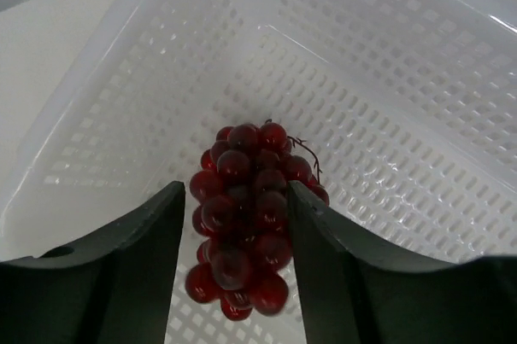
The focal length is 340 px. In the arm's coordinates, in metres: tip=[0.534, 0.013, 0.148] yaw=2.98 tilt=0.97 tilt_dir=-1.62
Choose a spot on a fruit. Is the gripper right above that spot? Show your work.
Fruit: pixel (206, 183)
Spot straight below the gripper: (250, 182)
Gap right in the image ~ -0.027 m
Gap up in the image ~ 0.000 m
Image right, in the arm's axes = (cos(yaw), sin(yaw)) = (cos(2.98), sin(2.98)) = (-0.987, 0.161)
Image up, in the arm's axes = (-sin(yaw), cos(yaw)) = (-0.161, -0.987)
Move = gap right * image right + gap up * image up = -0.027 * (-0.987, 0.161) + 0.000 * (-0.161, -0.987) = (0.027, -0.004) m
Target = tip + move = (0.534, 0.013) + (0.027, -0.004) = (0.561, 0.009) m
Length of the move = sqrt(0.027**2 + (-0.004)**2) = 0.027 m
Lined up (within 0.02 m)? 0.027 >= 0.02, so no
